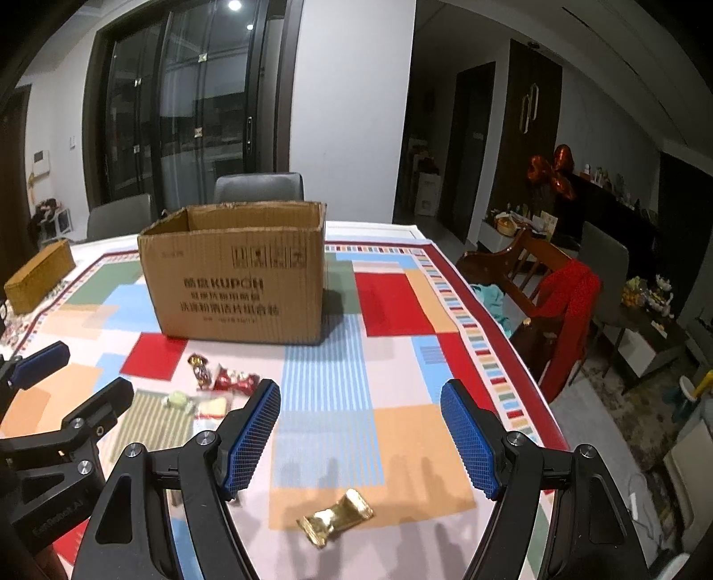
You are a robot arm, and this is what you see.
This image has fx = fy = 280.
1. What distance separates the spot at [473, 295] from the camera, in feet? Answer in JSON.
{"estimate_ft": 1.6}
2. Q: distance between the spot at [473, 295] and the spot at [451, 357], in feet? Answer in JSON.
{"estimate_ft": 0.6}
3. What is the distance between the camera and the spot at [434, 514], in feet? Answer in JSON.
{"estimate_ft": 0.6}
4. Work out how far the spot at [493, 164] is from the spot at [236, 143]. [feet] Answer in JSON.
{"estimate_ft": 6.9}
5. What's the z-distance of the spot at [236, 143] from the camera, in feet? Answer in JSON.
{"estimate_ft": 4.0}
6. The spot at [451, 102] vs the spot at [493, 164]: how much deeper into the scene is the first, in feet? Answer in JSON.
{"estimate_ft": 1.7}
7. Tell me by how much the spot at [444, 192] is farther from the camera than the spot at [451, 357]. [feet] Answer in JSON.
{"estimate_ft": 9.2}
8. What's the as-the-crow-flies distance from the spot at [434, 514] to the spot at [451, 102], in feet? Answer in JSON.
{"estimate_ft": 12.3}
